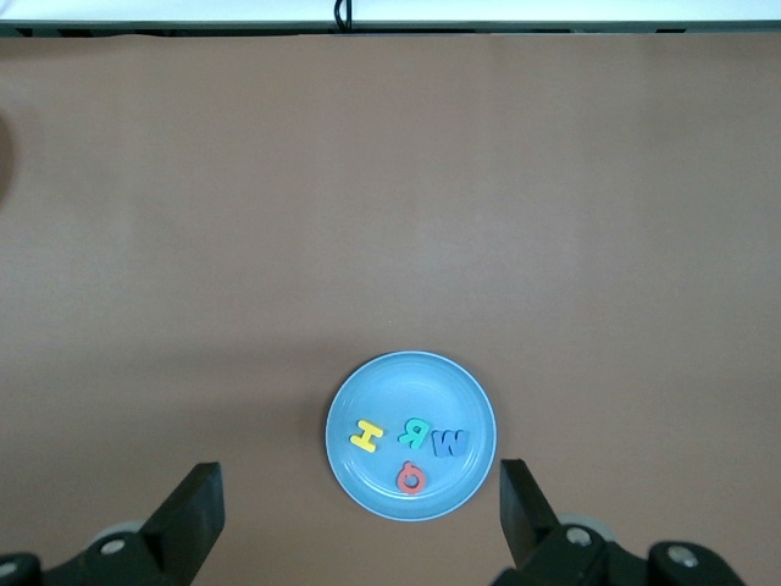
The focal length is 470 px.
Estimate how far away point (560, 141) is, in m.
0.578
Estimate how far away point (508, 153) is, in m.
0.577
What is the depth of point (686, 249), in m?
0.578
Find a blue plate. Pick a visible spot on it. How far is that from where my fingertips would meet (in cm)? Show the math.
Where the fingertips would meet: at (362, 466), depth ~ 16.4 cm
Blue plate: at (410, 427), depth ~ 56.0 cm
Forward = object depth - fingertip depth = 56.0 - 16.4 = 39.6 cm
Right of the fingertips ~ 3.2 cm
Down from the fingertips ~ 9.8 cm
Straight-line distance = sqrt(forward**2 + right**2 + down**2) = sqrt(39.6**2 + 3.2**2 + 9.8**2) = 40.9 cm
